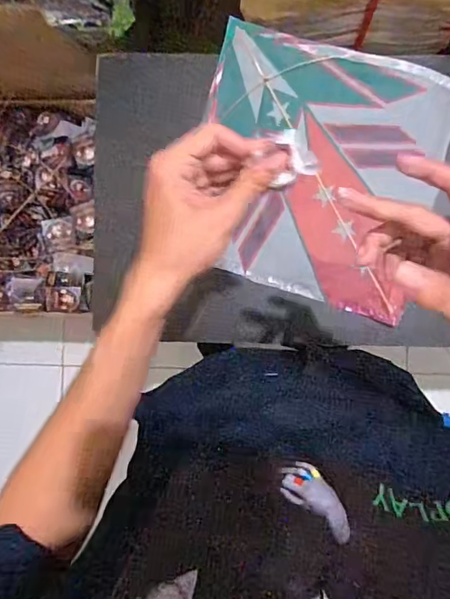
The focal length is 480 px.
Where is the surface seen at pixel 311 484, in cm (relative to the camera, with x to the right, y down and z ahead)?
(5.7, 11.8, 31.0)

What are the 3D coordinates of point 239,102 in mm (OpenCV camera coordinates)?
(22, -270, 640)

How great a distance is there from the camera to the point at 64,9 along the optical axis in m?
0.672

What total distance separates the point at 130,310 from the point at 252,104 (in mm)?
423

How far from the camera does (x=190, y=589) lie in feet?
0.812

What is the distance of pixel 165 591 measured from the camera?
24.8cm

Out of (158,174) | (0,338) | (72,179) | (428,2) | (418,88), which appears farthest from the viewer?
(0,338)

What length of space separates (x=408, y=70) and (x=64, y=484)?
0.628 m

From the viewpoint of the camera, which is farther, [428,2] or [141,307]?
[428,2]

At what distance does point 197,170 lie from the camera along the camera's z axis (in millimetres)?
330

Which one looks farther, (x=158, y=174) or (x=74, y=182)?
(x=74, y=182)

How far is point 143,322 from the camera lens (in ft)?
1.109

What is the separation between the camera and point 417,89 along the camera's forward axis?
61.8 centimetres

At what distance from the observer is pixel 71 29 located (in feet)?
2.322

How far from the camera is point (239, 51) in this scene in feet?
2.060

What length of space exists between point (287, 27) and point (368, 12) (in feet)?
0.461

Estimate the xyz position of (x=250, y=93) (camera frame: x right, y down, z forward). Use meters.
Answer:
(0.036, -0.283, 0.639)

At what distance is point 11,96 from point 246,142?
0.798 meters

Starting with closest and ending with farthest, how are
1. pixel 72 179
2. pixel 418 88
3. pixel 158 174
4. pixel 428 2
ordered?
pixel 158 174
pixel 418 88
pixel 428 2
pixel 72 179

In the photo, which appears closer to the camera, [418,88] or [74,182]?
[418,88]

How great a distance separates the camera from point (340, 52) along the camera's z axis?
2.078 ft

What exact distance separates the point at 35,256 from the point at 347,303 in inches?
27.05

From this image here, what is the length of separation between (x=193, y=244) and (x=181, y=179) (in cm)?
4.4
